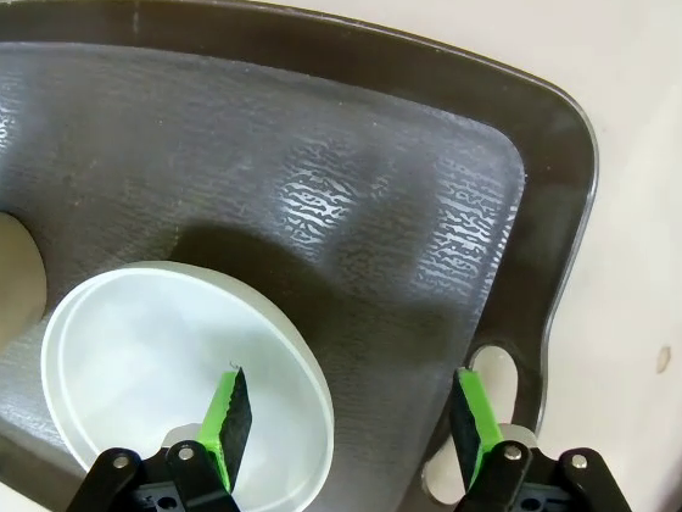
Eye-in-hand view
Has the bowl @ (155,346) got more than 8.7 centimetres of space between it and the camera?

Yes.

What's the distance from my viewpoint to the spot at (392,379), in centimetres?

18.8 centimetres.

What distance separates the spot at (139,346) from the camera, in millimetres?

157 millimetres.

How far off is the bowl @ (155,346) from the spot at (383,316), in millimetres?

93 millimetres.

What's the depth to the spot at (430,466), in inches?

7.8 inches.

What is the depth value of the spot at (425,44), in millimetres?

131 millimetres.

